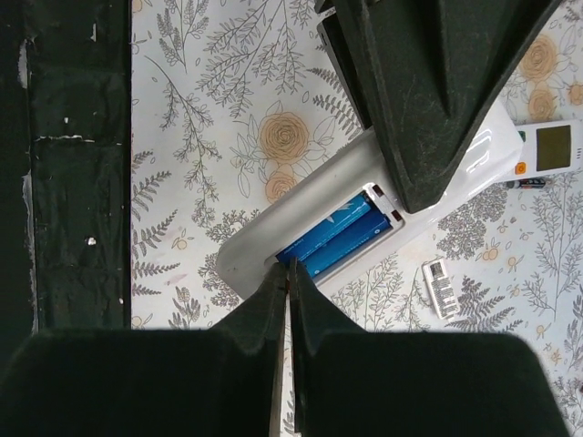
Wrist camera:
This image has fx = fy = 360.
viewer distance to the white remote control at pixel (476, 157) = 5.2 inches
distance camera to point (286, 152) = 11.2 inches
farther of point (273, 329) and point (167, 275) = point (167, 275)
closer to camera (point (62, 246) vs point (492, 318)) = point (62, 246)
